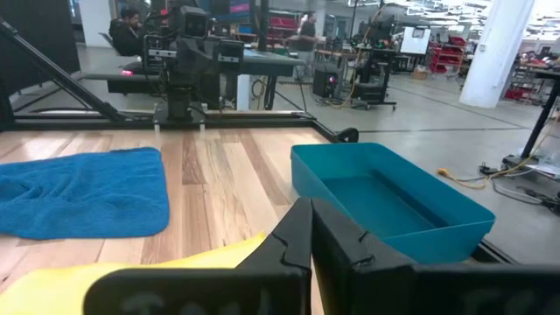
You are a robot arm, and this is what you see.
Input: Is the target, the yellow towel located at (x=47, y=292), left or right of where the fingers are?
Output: Left
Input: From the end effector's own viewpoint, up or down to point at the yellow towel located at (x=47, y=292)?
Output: Down
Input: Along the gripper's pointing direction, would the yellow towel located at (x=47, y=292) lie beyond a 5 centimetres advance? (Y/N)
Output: Y
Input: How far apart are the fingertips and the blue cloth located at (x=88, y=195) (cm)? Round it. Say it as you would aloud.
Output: Forty-one centimetres
